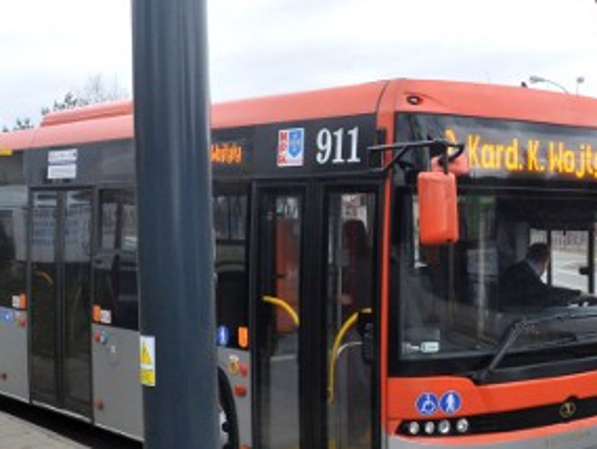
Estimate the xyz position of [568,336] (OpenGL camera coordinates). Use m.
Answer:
(1.82, -0.76, -7.39)

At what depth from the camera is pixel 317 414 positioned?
294 inches

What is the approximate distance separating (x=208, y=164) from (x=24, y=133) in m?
9.01

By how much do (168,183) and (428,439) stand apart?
12.7 ft

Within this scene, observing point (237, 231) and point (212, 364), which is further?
point (237, 231)

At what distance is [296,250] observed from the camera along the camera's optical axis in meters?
7.82

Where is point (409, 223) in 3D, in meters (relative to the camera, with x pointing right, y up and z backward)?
(0.70, 0.01, -6.95)

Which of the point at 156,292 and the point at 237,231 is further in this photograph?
the point at 237,231

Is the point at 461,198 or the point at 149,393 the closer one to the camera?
the point at 149,393

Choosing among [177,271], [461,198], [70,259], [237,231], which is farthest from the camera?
[70,259]

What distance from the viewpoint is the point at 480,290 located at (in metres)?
7.07

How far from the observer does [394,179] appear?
699cm

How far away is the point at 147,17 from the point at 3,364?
9.43 m

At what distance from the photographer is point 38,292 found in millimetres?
11379

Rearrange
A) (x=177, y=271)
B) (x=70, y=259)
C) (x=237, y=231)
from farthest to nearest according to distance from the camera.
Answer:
(x=70, y=259)
(x=237, y=231)
(x=177, y=271)

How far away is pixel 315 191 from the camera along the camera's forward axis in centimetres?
772

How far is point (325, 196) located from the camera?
761 cm

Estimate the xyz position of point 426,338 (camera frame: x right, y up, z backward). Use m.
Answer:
(0.80, -0.71, -6.90)

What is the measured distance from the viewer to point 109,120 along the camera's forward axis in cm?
1051

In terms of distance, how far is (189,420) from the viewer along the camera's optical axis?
346cm

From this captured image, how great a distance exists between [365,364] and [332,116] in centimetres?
174

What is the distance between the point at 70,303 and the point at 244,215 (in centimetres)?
305

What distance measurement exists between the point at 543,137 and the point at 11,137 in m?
6.87
